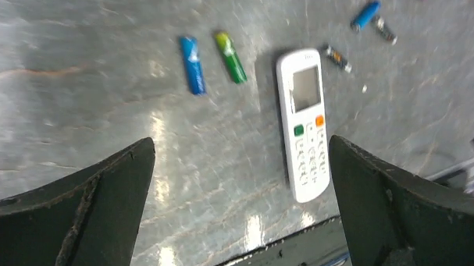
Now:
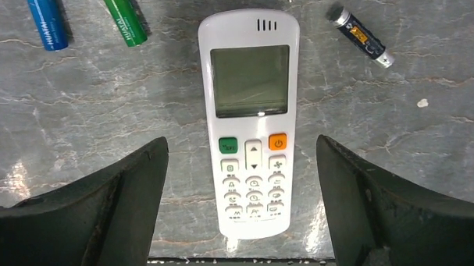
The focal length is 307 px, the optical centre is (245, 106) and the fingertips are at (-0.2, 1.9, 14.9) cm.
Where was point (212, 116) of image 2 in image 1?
[290, 114]
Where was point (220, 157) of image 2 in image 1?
[295, 140]
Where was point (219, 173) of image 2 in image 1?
[295, 152]
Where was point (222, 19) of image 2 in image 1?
[290, 57]
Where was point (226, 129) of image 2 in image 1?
[297, 120]
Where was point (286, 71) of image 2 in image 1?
[317, 80]
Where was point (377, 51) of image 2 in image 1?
[344, 64]
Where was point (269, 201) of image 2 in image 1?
[320, 163]
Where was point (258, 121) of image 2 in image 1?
[310, 110]
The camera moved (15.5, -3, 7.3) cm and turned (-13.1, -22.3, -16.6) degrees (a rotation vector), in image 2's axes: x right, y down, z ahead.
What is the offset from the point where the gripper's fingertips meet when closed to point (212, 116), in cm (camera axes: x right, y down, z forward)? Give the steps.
Match in image 1: (290, 114)
Lens distortion: small
Corrected for the turn = (290, 114) rotated by (13.1, 22.3, 16.6) degrees = (433, 73)
Shift in x = 433 - 212 = 221 px
Pixels from centre = 433 - 245 = 188 px
Depth = (focal length * move right - pixels from centre * move ahead) / shift = (307 * 15.5 - 188 * 7.3) / 221 = (4758.5 - 1372.4) / 221 = 3386.1 / 221 = 15.3 cm
Right of the camera = (x - centre x) * depth / focal length = (212 - 245) * 15.3 / 307 = -1.6 cm
Down from the camera = (y - centre y) * depth / focal length = (116 - 106) * 15.3 / 307 = 0.5 cm
Offset = (right, down, depth) - fingertips = (-1.6, 0.5, 15.3) - (-0.2, 1.9, 14.9) = (-1.4, -1.4, 0.4) cm
Between the fingers? maybe
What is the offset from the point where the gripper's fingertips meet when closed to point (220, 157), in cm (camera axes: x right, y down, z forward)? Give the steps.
Match in image 1: (295, 140)
Lens distortion: small
Corrected for the turn = (295, 140) rotated by (13.1, 22.3, 16.6) degrees = (428, 103)
Shift in x = 428 - 220 = 208 px
Pixels from centre = 428 - 245 = 183 px
Depth = (focal length * move right - pixels from centre * move ahead) / shift = (307 * 15.5 - 183 * 7.3) / 208 = (4758.5 - 1335.9) / 208 = 3422.6 / 208 = 16.5 cm
Right of the camera = (x - centre x) * depth / focal length = (220 - 245) * 16.5 / 307 = -1.3 cm
Down from the camera = (y - centre y) * depth / focal length = (157 - 106) * 16.5 / 307 = 2.7 cm
Offset = (right, down, depth) - fingertips = (-1.3, 2.7, 16.5) - (-0.2, 1.9, 14.9) = (-1.1, 0.8, 1.6) cm
Between the fingers? maybe
